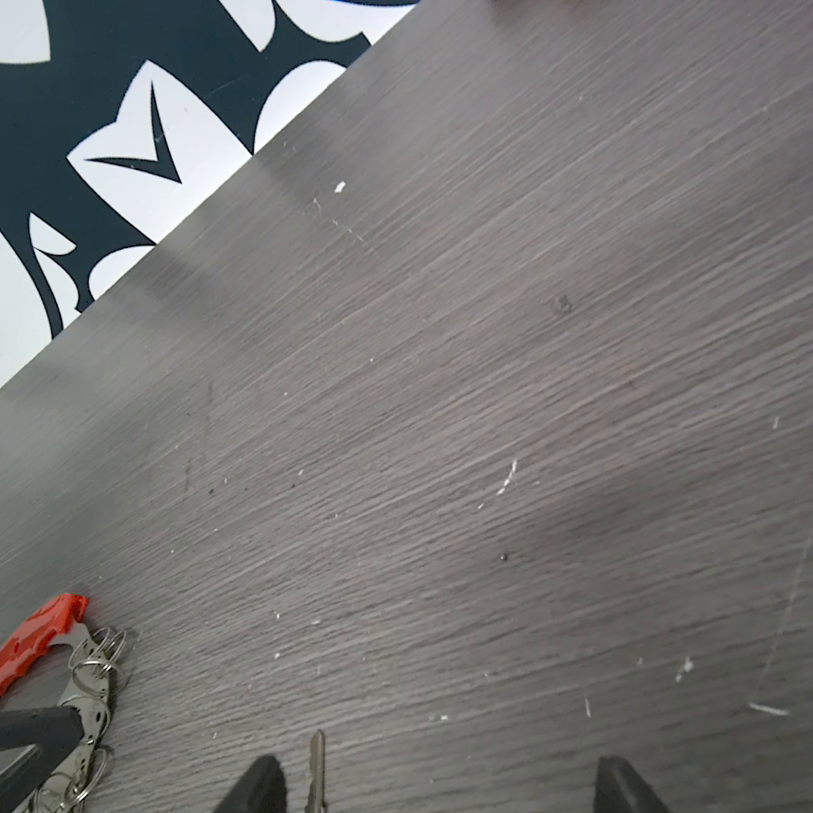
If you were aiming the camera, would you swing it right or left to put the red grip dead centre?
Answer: left
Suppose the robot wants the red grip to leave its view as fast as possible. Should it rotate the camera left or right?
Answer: right
